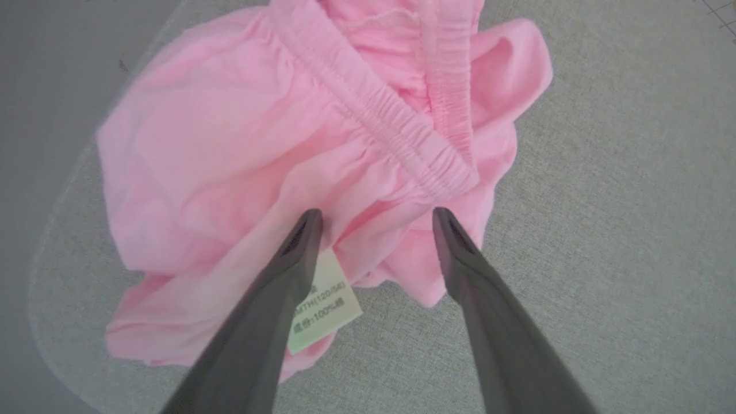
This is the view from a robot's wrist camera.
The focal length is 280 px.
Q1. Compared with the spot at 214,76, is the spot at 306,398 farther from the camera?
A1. yep

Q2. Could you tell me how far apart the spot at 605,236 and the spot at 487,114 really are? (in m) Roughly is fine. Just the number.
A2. 0.12

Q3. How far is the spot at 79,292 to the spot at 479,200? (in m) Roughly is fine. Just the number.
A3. 0.23

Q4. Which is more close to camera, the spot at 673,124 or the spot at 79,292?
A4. spot at 79,292

